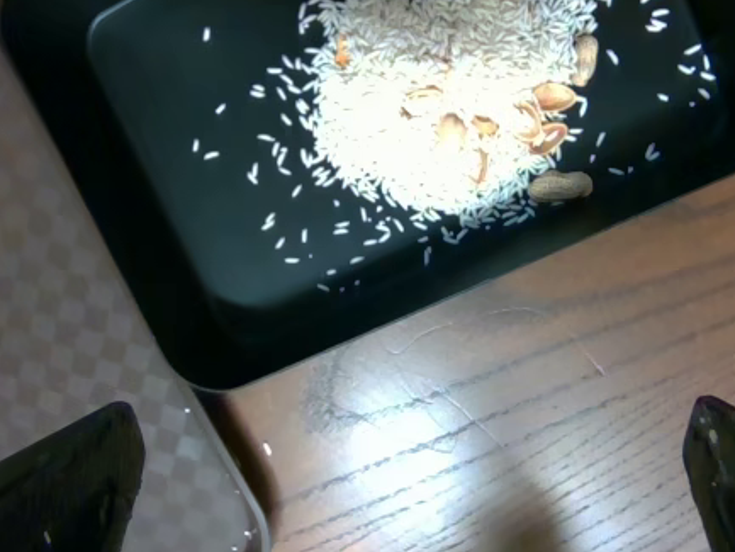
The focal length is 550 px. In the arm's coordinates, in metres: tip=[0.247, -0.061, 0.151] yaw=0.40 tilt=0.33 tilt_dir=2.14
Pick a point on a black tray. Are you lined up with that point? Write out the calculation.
Black tray: at (119, 46)
Where the gripper would land: (422, 296)
Error right in the picture ≈ -0.141 m
Error up in the picture ≈ 0.109 m
Picture right, in the arm's axes = (cos(yaw), sin(yaw)) = (cos(0.40), sin(0.40)) = (0.921, 0.389)
Picture up, in the arm's axes = (-sin(yaw), cos(yaw)) = (-0.389, 0.921)
Move = error right × picture right + error up × picture up = -0.141 × (0.921, 0.389) + 0.109 × (-0.389, 0.921) = (-0.172, 0.046) m
Goal = tip + move = (0.247, -0.061) + (-0.172, 0.046) = (0.075, -0.015) m
Distance to move = √((-0.172)² + 0.046²) = 0.178 m
Lined up (within 0.02 m)? 0.178 ≥ 0.02, so no
